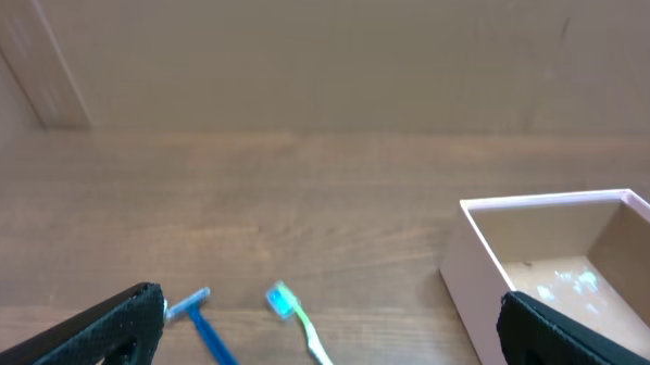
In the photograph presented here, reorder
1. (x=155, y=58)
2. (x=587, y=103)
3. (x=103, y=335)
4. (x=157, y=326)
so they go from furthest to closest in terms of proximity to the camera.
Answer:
(x=587, y=103), (x=155, y=58), (x=157, y=326), (x=103, y=335)

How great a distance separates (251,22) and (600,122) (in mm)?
645

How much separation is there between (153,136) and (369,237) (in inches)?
17.51

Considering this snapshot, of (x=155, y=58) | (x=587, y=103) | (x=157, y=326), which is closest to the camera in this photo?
(x=157, y=326)

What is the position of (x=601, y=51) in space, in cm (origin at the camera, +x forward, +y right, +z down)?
(56.0, 45.0, -21.3)

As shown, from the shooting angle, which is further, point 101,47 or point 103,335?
point 101,47

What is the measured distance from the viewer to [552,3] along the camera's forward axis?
0.52m

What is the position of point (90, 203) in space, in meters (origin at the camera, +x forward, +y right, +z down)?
(0.494, -0.327, 0.030)

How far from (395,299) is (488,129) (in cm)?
42.3

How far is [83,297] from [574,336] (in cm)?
44.1

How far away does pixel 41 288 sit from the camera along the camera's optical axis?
0.38m

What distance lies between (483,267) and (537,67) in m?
0.44

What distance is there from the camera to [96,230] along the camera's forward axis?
451mm

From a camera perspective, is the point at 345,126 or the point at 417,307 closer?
the point at 417,307

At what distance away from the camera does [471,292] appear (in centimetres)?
32.3

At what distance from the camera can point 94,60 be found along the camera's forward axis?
571mm

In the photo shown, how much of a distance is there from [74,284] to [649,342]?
587mm

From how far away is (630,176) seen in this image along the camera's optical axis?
54.4 centimetres

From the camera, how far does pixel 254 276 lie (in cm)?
39.5

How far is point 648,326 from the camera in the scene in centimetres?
34.2

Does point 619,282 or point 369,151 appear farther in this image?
point 369,151

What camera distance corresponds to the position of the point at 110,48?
1.834 ft

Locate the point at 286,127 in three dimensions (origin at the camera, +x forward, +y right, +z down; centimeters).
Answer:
(64.7, -7.0, -10.0)
